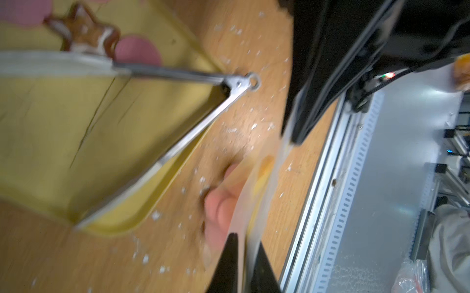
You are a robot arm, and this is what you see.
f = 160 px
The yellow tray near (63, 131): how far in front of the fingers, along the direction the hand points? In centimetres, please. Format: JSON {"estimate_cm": 8.5}
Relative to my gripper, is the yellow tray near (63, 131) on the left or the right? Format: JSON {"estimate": "left"}
